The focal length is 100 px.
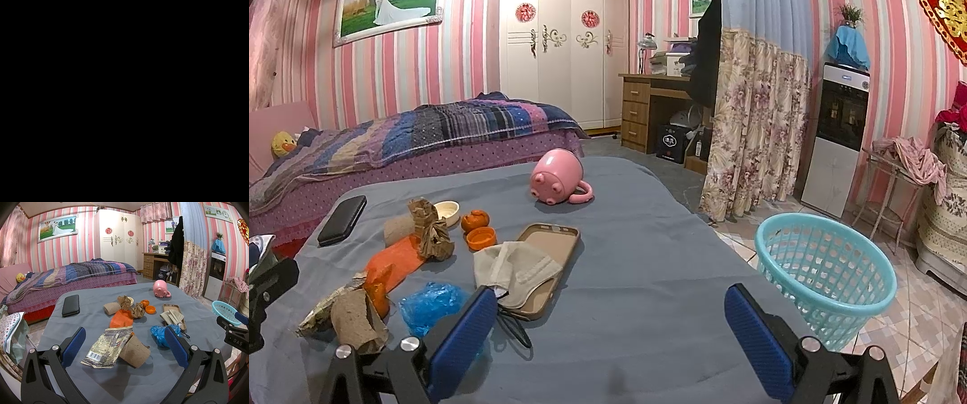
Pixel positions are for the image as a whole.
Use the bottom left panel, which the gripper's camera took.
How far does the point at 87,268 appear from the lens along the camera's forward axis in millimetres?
1165

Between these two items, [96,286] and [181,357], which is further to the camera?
[96,286]

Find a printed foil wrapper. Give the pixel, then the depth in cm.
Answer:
(107,348), 19.8 cm

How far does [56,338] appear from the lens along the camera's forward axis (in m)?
0.232

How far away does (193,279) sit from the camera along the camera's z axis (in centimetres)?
116.8

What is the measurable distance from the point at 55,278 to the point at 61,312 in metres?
0.909

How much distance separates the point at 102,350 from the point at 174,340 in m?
0.169

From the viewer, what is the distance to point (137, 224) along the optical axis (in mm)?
2496

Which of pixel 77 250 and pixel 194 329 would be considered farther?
pixel 77 250

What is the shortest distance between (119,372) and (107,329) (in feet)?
0.414

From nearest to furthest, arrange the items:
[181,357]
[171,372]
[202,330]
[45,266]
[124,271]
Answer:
[181,357]
[171,372]
[202,330]
[124,271]
[45,266]

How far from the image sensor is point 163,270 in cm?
228.9

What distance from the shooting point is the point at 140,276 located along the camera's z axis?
2.890 m

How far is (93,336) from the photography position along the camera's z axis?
0.835ft

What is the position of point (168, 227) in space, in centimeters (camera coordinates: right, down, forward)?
(126.1, -210.3, 193.1)

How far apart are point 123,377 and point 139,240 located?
348.8 cm

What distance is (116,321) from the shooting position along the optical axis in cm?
28.6

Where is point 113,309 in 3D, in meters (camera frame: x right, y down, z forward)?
(-0.039, 0.031, 0.349)
